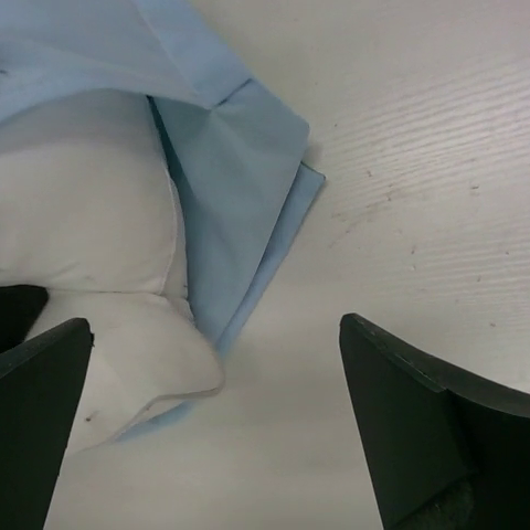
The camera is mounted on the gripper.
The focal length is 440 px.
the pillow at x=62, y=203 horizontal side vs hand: left
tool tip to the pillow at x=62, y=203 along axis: 8.7 cm
